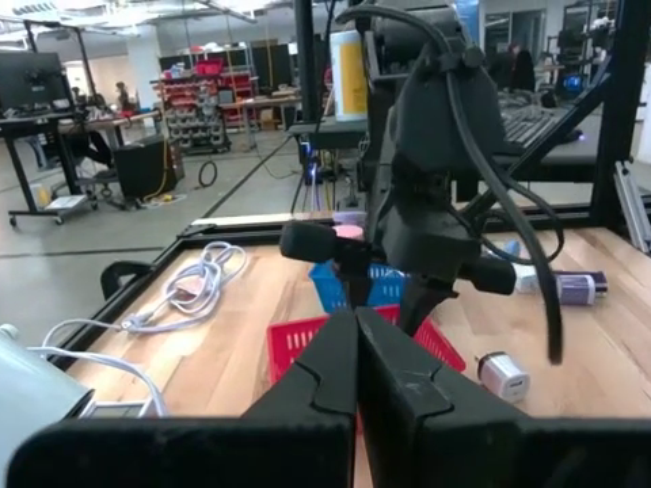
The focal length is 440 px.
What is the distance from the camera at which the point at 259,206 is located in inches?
138.29

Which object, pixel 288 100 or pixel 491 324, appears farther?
pixel 288 100

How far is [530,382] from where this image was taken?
0.396 metres

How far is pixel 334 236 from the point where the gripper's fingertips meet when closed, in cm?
22.1

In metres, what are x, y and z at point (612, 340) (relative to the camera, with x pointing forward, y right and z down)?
(0.442, 0.288, 0.097)

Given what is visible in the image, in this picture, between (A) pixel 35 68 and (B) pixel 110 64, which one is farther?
(B) pixel 110 64

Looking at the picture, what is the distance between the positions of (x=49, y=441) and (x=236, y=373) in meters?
0.435

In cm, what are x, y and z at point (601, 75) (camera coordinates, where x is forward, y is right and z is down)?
(65.4, 40.8, -25.0)

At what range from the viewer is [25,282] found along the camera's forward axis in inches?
108.23

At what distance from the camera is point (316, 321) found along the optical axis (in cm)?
42.1

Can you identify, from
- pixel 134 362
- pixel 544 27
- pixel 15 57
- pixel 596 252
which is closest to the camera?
pixel 134 362

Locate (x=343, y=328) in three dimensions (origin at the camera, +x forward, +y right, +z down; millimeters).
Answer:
(91, 4, 18)

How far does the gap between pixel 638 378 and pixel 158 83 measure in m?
5.160

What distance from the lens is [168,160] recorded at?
13.849ft

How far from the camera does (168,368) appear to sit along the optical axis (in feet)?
1.526

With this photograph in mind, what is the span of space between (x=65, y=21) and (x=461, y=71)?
5.578 meters

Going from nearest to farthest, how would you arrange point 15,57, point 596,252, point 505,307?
point 505,307 → point 596,252 → point 15,57

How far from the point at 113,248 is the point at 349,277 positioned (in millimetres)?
3221

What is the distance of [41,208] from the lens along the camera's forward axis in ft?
12.526

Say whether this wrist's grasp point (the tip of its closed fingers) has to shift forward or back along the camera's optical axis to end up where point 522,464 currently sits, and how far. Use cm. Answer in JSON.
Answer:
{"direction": "back", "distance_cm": 7.2}

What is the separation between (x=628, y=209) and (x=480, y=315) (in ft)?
1.105

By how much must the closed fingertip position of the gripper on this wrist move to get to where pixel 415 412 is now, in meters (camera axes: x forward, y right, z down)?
(-0.047, 0.005, 0.004)

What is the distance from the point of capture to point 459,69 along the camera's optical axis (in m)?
0.253

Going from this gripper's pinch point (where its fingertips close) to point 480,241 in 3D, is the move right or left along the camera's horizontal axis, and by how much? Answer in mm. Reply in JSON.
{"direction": "right", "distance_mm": 91}

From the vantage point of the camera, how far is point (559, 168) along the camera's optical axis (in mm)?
921

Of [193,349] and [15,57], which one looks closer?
[193,349]

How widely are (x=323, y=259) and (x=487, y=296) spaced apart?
303 millimetres
